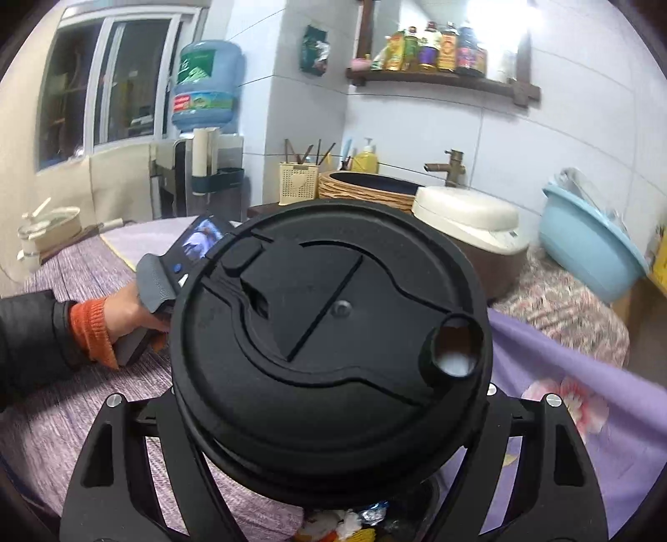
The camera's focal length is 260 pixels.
### Determine whether point [237, 132] is located at a distance greater than 60 cm from the camera.
a: No b: Yes
b

### Point [128, 198] vs point [188, 335]: is the first one nearer the camera?
a: Yes b: No
b

### which is deeper point [552, 244] or point [467, 182]
a: point [467, 182] b: point [552, 244]
a

### Tell me how far into the scene point [476, 102] sits, measured from the camera.
a: 63.3 cm b: 29.1 cm
a

### Depth of point [231, 369] from the viewer?
a: 5.7 cm b: 9.2 cm c: 3.5 cm
a

